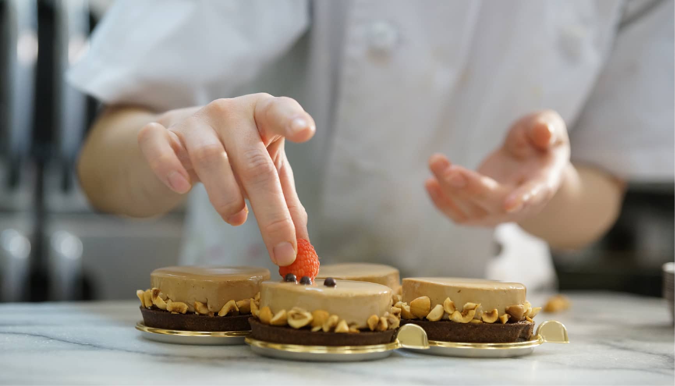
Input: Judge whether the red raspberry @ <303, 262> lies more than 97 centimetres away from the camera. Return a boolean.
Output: false
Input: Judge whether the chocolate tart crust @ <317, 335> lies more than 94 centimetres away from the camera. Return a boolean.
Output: false
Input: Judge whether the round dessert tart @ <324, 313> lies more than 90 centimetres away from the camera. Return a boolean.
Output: false
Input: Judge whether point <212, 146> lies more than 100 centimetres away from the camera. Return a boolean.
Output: false
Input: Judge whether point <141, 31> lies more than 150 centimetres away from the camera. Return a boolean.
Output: false
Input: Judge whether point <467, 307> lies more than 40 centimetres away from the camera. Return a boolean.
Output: true
